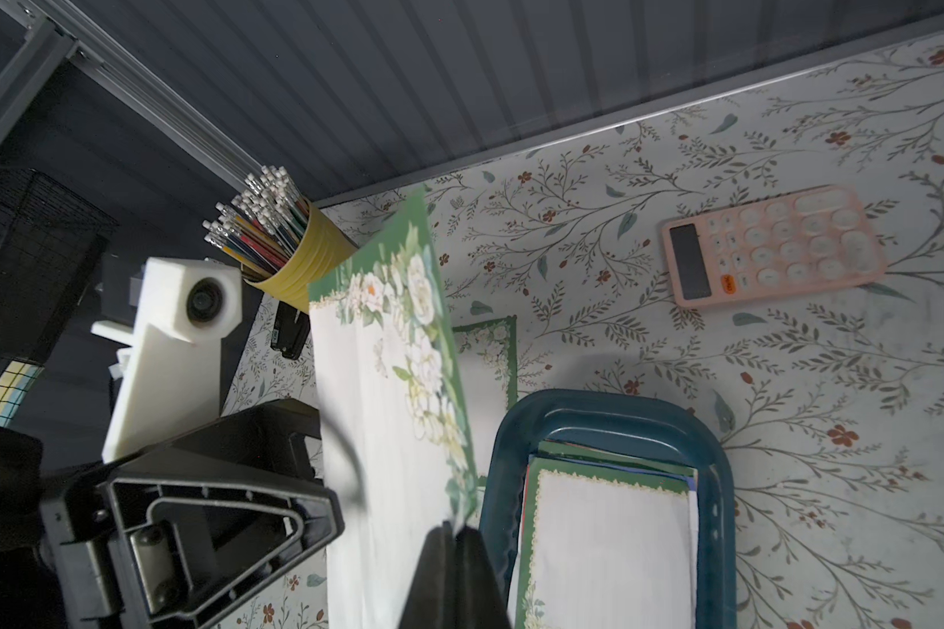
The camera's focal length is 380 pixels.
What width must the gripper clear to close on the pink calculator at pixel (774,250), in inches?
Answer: 3.5 inches.
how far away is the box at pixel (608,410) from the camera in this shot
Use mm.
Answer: 308 millimeters.
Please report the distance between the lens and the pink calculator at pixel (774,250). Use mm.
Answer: 323 millimeters.
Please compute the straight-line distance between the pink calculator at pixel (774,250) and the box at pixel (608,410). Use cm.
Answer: 19.2 centimeters.
